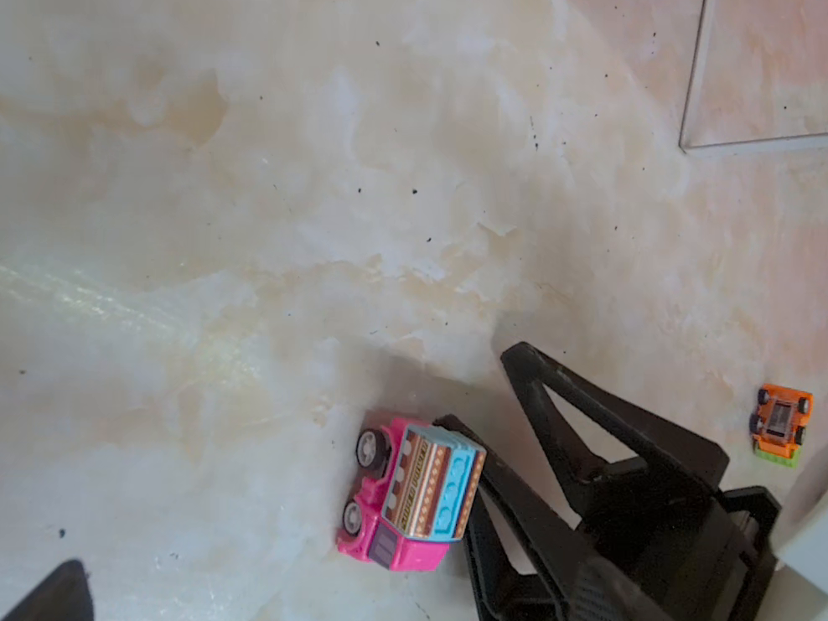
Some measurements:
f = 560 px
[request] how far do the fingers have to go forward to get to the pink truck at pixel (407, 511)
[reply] 6.6cm
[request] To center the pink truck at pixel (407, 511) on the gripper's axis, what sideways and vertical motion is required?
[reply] right: 2.2cm / down: 6.0cm
